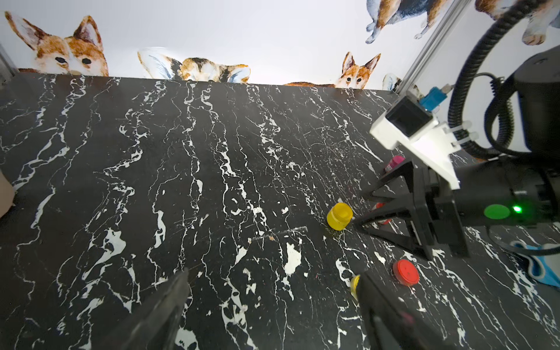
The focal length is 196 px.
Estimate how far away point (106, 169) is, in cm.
30.5
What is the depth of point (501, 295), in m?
0.31
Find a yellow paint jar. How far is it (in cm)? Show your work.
Position in the image: (340, 216)
Opposite edges: (332, 227), (347, 205)
Size in pixels = √((347 − 332)² + (227 − 205)²) = 27 px
True size ≈ 4.3 cm
Distance = focal length × true size / size in pixels = 196 × 4.3 / 27 = 31.2 cm
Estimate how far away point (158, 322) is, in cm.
7.3
